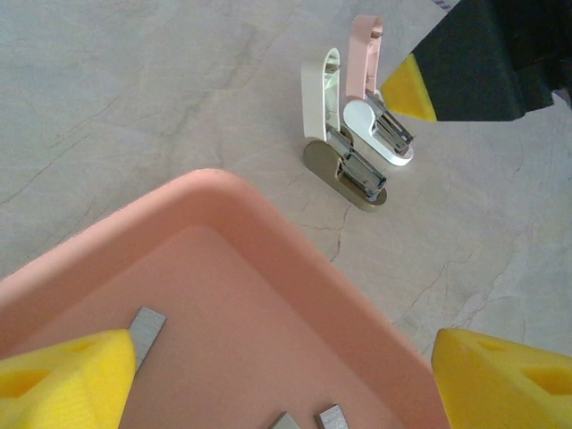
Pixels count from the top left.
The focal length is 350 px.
**Question:** lateral/vertical alignment correction for the stapler @ (332, 156)
Round it.
**Answer:** Right by 3 cm, then up by 1 cm.

**Question:** How far is the stapler @ (332, 156) in front of your fingers, counting only the gripper's forward direction? Round it.
**Answer:** 15 cm.

**Question:** Is the fingertip distance to the orange tray @ (269, 334) shorter than 6 cm? Yes or no?
**Answer:** No.

